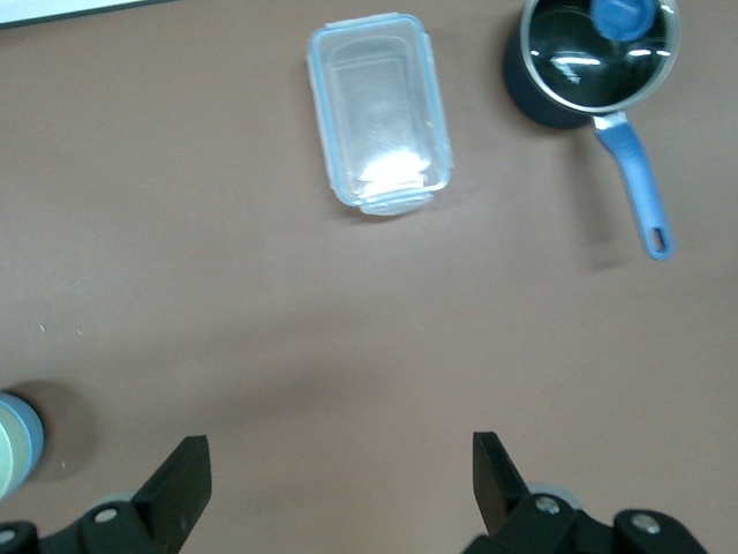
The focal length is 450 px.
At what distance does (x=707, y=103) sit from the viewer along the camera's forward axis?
57.3cm

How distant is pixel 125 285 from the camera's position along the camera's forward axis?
57.4cm

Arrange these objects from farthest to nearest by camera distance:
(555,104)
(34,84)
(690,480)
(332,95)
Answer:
1. (690,480)
2. (34,84)
3. (332,95)
4. (555,104)

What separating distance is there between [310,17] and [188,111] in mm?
194

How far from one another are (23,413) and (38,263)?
0.612ft

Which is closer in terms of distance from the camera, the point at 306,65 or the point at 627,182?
the point at 627,182

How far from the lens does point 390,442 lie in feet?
1.94

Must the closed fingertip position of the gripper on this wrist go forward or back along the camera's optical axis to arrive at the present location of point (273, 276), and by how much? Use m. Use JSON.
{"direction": "forward", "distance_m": 0.412}

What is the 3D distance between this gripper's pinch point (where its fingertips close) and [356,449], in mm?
459

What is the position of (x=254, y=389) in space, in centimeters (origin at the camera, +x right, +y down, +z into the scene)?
(-15.4, 14.5, 58.4)

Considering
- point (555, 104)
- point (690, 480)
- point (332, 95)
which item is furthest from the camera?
point (690, 480)

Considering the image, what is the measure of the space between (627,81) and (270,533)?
2.335ft

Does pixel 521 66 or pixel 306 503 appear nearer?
pixel 521 66

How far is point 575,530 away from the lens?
0.10 m

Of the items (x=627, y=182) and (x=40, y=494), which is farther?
(x=40, y=494)

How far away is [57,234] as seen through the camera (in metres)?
0.57

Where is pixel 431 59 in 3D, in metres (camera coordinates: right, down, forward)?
(0.076, -0.280, 0.566)

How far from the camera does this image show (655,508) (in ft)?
1.96

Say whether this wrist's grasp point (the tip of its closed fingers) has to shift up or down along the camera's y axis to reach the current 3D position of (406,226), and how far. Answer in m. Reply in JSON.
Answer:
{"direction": "up", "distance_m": 0.127}

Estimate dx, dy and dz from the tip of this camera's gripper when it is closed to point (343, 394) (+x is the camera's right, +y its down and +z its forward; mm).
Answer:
(-27, 92, 423)

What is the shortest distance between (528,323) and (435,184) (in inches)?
8.86

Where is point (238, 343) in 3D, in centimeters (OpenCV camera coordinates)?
(-17.4, 8.4, 58.0)

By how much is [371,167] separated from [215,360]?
31.8 centimetres

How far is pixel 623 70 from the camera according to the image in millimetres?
493

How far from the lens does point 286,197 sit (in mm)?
571

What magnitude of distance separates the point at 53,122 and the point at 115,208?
131 millimetres

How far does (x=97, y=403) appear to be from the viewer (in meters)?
0.58
